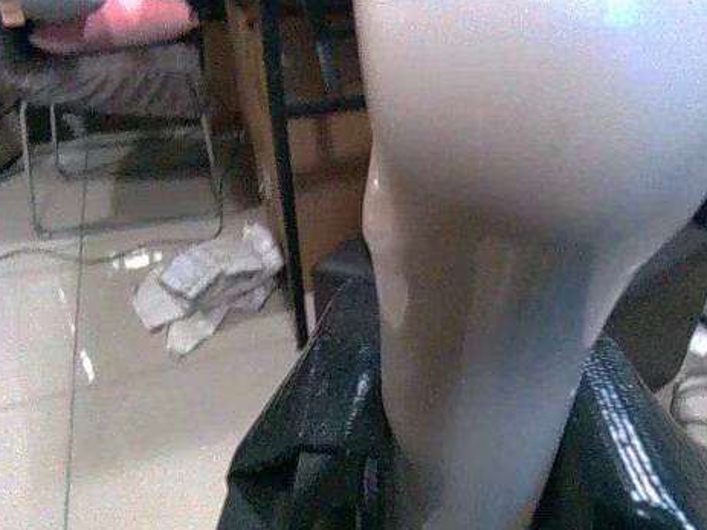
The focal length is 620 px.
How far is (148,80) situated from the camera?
4.534 ft

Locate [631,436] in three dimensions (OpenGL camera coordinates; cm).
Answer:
(2.7, -1.7, -5.9)

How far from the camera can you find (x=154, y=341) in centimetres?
119.8

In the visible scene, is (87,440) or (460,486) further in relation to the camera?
(87,440)

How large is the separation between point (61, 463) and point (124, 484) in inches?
4.44

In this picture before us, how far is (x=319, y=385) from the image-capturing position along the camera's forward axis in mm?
65

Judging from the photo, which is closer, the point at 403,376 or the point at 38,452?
the point at 403,376

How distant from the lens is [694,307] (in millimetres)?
953

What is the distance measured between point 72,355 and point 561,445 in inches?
48.76

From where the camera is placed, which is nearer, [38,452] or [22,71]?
[38,452]

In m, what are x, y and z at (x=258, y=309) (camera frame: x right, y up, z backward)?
(-0.186, -0.088, -1.265)

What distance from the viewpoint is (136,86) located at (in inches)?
54.39

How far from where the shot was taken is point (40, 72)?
1.35 metres

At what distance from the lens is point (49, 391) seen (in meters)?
1.10

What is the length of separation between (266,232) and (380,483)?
4.121ft

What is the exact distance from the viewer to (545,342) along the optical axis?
2.05 inches

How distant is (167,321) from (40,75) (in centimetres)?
59.4

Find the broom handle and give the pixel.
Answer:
(545, 171)
